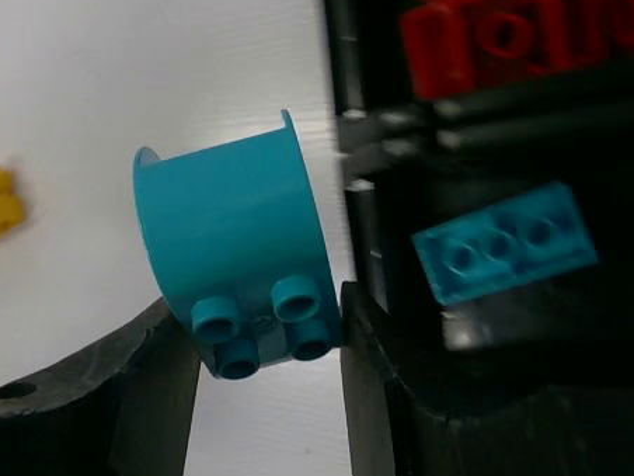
Which has more distance from the camera: the spot at pixel x=178, y=201 or the spot at pixel x=457, y=183?
It's the spot at pixel x=457, y=183.

Does the gap between the lens and the spot at pixel x=70, y=374 exceed 0.1 m? (yes/no)
no

Does the spot at pixel x=558, y=49 lie beyond 0.1 m of the camera? (yes/no)
yes

Which one is more distant from the lens: the spot at pixel x=493, y=27 or the spot at pixel x=194, y=27?
I'd go with the spot at pixel x=194, y=27.

Let me know the depth of the spot at pixel x=620, y=318. [m]
About 0.234 m.

Compute the norm of the vector from the spot at pixel x=178, y=201 to the spot at pixel x=194, y=27. [m]
Roughly 0.243 m.

